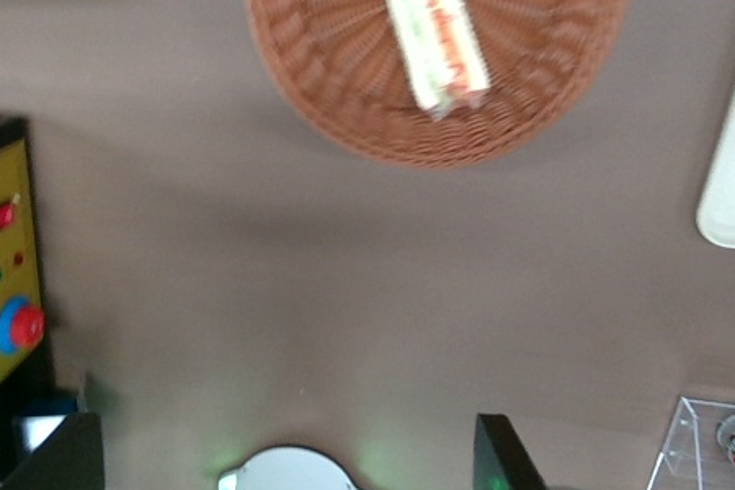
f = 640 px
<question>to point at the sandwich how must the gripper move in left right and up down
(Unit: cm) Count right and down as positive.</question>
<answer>+8.5, -14.7</answer>
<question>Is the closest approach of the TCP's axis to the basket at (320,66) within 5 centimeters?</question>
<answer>no</answer>
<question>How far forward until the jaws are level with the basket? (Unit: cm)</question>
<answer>42.1</answer>
